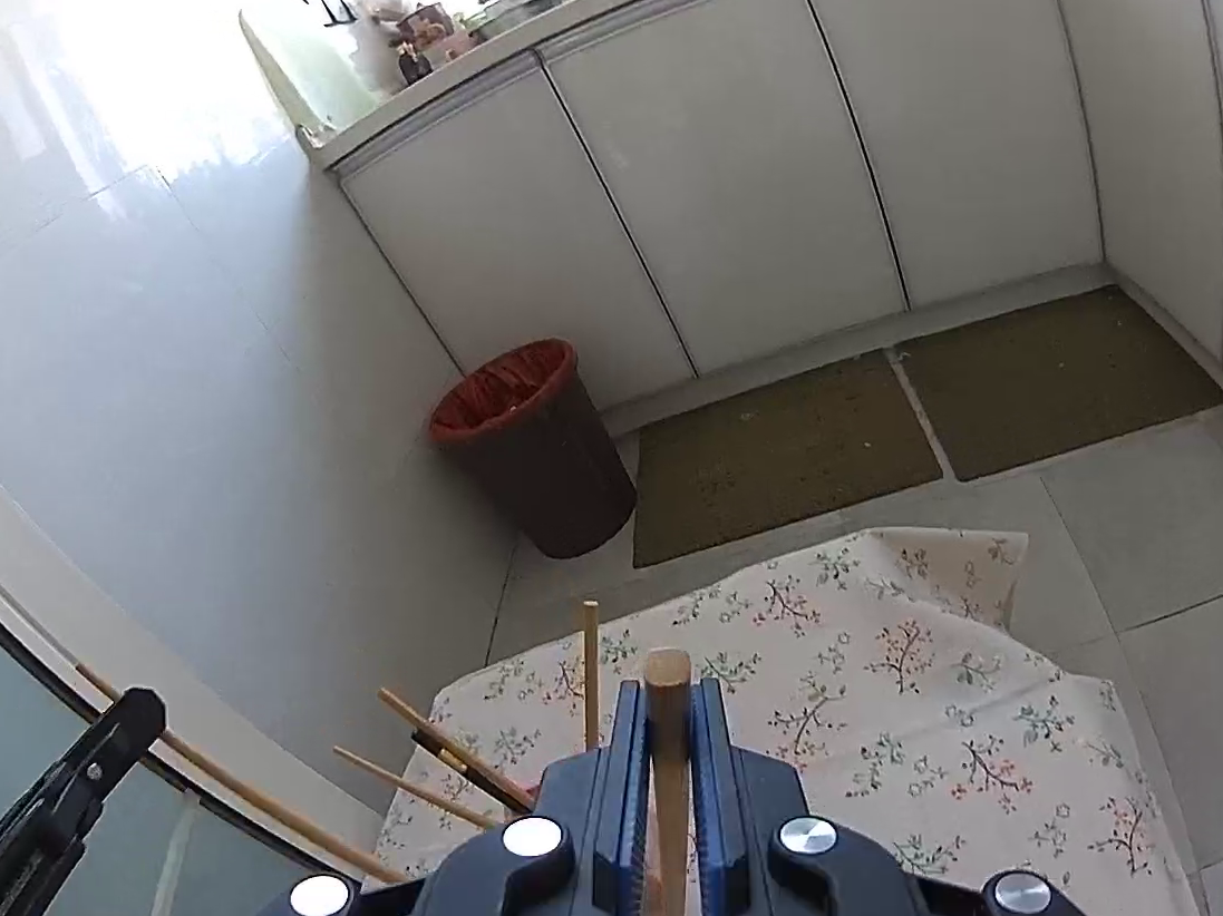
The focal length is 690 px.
**Length of the red-rimmed bin (longest side)?**
Around 0.368 meters long.

**Teleop here, how wide is the red-rimmed bin so I can set the jaws?**
Somewhere near 0.218 meters.

**Tell me the distance from the viewpoint to the red-rimmed bin.**
It's 0.974 meters away.

